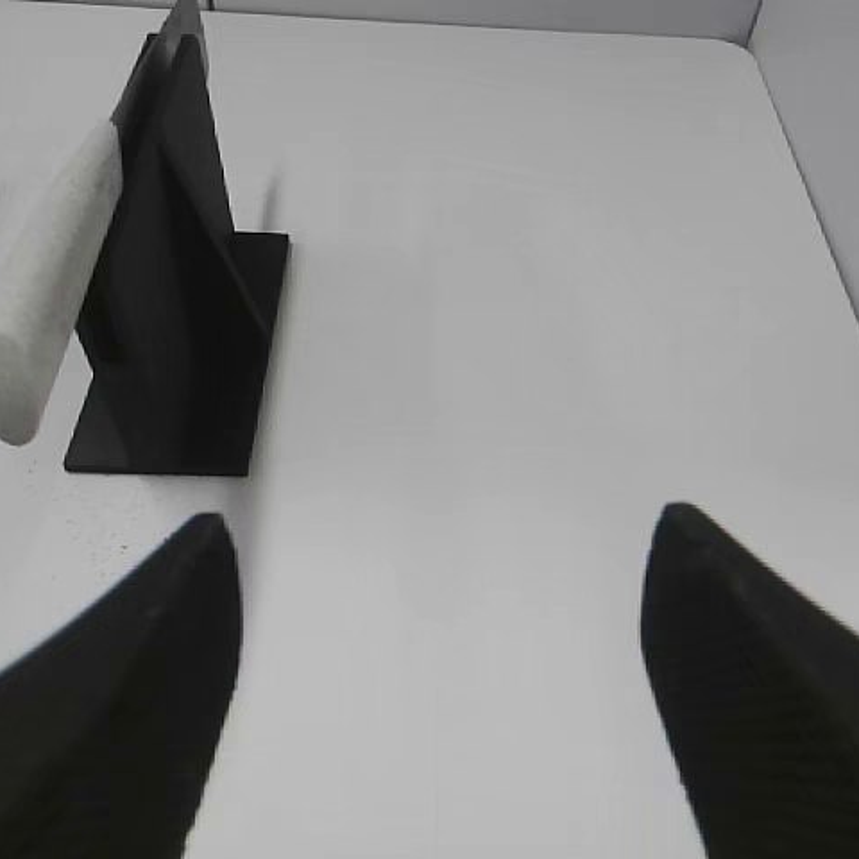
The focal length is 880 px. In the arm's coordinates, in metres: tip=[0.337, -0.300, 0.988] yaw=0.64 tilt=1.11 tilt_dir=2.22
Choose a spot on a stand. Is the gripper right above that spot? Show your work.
Stand: at (174, 321)
Going straight down, the gripper lands: below the image
Error right in the image ~ -0.108 m
Error up in the image ~ 0.198 m
Image right, in the arm's axes = (cos(yaw), sin(yaw)) = (cos(0.64), sin(0.64)) = (0.802, 0.597)
Image up, in the arm's axes = (-sin(yaw), cos(yaw)) = (-0.597, 0.802)
Move = error right * image right + error up * image up = -0.108 * (0.802, 0.597) + 0.198 * (-0.597, 0.802) = (-0.205, 0.094) m
Target = tip + move = (0.337, -0.300) + (-0.205, 0.094) = (0.132, -0.206) m
Distance to move = sqrt((-0.205)**2 + 0.094**2) = 0.226 m
Lined up (within 0.02 m)? 0.226 >= 0.02, so no
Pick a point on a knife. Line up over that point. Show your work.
Knife: at (52, 297)
Going straight down, the gripper lands: below the image
Error right in the image ~ -0.110 m
Error up in the image ~ 0.127 m
Image right, in the arm's axes = (cos(yaw), sin(yaw)) = (cos(0.64), sin(0.64)) = (0.802, 0.597)
Image up, in the arm's axes = (-sin(yaw), cos(yaw)) = (-0.597, 0.802)
Move = error right * image right + error up * image up = -0.110 * (0.802, 0.597) + 0.127 * (-0.597, 0.802) = (-0.164, 0.036) m
Target = tip + move = (0.337, -0.300) + (-0.164, 0.036) = (0.173, -0.264) m
Distance to move = sqrt((-0.164)**2 + 0.036**2) = 0.168 m
Already lined up (within 0.02 m)? 0.168 >= 0.02, so no
